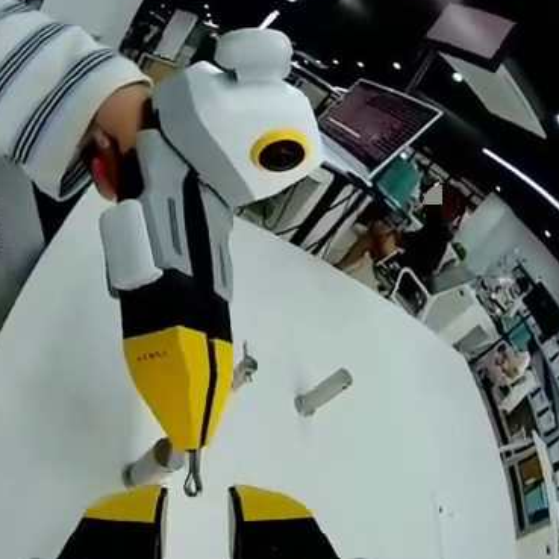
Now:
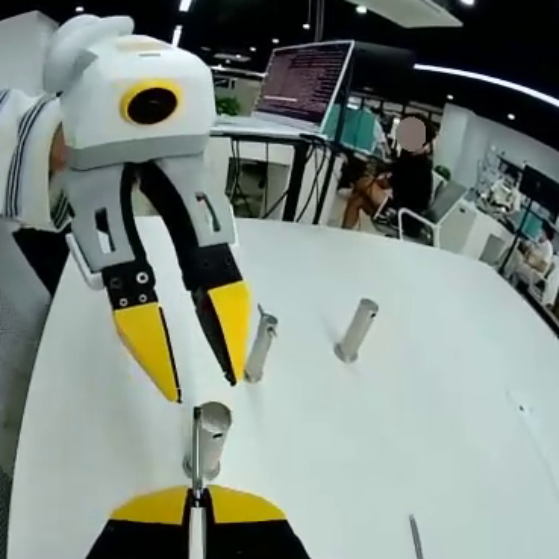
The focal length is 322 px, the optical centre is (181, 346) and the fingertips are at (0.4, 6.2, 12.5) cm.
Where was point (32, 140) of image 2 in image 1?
[77, 91]
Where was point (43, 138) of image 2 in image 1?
[89, 95]
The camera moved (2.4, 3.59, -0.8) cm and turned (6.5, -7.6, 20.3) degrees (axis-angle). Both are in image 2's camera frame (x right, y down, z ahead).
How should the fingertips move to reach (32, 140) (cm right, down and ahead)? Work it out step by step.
In image 1: (77, 91)
Lens distortion: too large to triangulate
Depth by eye ≈ 16.3 cm
Right of the camera ≈ -9.8 cm
Down from the camera ≈ -13.6 cm
Offset = (right, down, depth) − fingertips = (-9.8, -13.6, 16.3) − (0.4, 6.2, 12.5) = (-10.2, -19.8, 3.8) cm
Would closing now pinch that exact spot? no
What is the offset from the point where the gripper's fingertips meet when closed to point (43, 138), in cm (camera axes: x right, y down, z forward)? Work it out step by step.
In image 1: (89, 95)
Lens distortion: too large to triangulate
Depth by eye ≈ 16.3 cm
Right of the camera ≈ -9.0 cm
Down from the camera ≈ -13.6 cm
Offset = (right, down, depth) − fingertips = (-9.0, -13.6, 16.3) − (0.4, 6.2, 12.5) = (-9.4, -19.8, 3.8) cm
Would closing now pinch that exact spot? no
